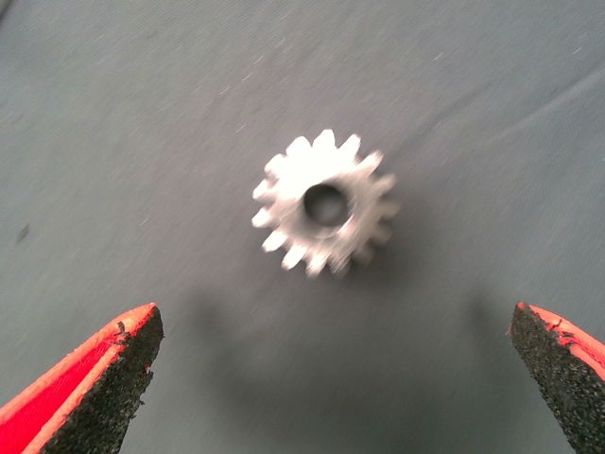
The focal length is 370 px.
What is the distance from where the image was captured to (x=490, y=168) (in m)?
0.126

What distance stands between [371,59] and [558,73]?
2.50 inches

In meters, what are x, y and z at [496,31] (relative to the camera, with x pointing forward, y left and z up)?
(0.119, -0.063, 0.067)

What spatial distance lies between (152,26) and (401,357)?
143 mm

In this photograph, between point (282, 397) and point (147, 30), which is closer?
point (147, 30)

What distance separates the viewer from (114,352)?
0.247ft

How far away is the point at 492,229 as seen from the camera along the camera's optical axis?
0.129 m

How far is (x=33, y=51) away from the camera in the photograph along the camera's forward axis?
11.8cm

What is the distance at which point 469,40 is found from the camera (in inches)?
4.69

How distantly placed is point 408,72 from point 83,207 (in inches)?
4.73

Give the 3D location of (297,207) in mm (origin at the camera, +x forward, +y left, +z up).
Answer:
(105, 2, 7)

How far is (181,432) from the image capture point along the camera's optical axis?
13.8 cm

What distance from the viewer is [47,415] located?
6.1cm

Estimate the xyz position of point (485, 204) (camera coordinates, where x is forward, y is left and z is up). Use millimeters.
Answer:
(127, -63, 10)

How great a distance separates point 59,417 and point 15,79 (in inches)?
4.49

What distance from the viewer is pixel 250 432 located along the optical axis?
0.455 ft

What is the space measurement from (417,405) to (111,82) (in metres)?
0.159

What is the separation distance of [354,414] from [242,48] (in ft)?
0.450

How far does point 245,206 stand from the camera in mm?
126
